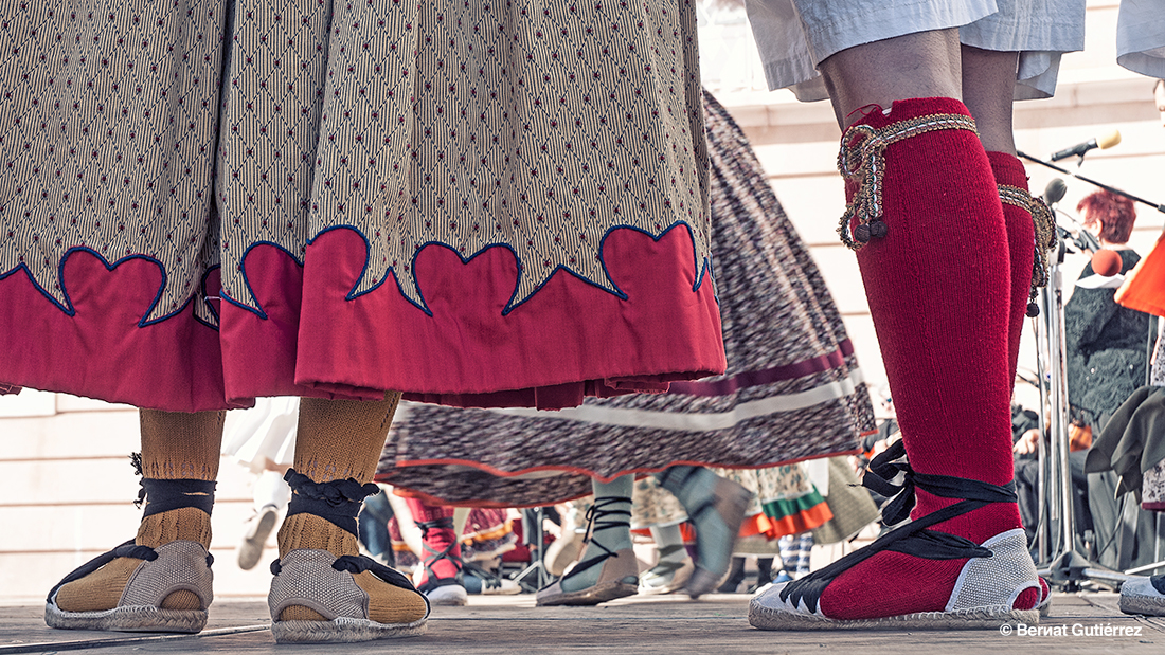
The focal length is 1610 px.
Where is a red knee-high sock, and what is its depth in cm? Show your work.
Location: (935, 346)
Endpoints: (921, 611), (946, 102)
Size in the image = √((946 − 921)² + (611 − 102)²) = 510 px
Physical size ≈ 49.1 cm
Distance from the camera = focal length × physical size / size in the image = 1610 × 49.1 / 510 = 155.0 cm
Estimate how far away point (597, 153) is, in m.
1.532
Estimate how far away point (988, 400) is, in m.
1.541
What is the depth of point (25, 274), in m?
1.535
